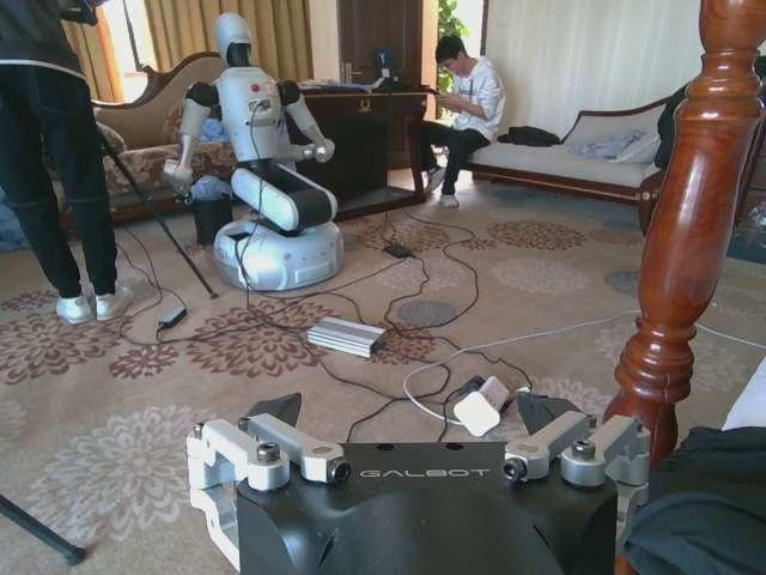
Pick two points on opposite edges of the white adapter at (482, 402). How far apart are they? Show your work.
True span: about 10.2 cm
Edge pixels: (473, 391), (498, 423)
Span in the image = sqrt((498 - 473)^2 + (423 - 391)^2) = 41 px
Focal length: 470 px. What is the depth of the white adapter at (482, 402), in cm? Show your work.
Depth = focal length * true span / span in the image = 470 * 10.2 / 41 = 116.9 cm
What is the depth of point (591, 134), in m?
3.454
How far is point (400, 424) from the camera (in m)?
1.291
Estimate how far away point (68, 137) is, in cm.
152.5
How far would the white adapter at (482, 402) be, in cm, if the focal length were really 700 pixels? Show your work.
Depth = focal length * true span / span in the image = 700 * 10.2 / 41 = 174.1 cm
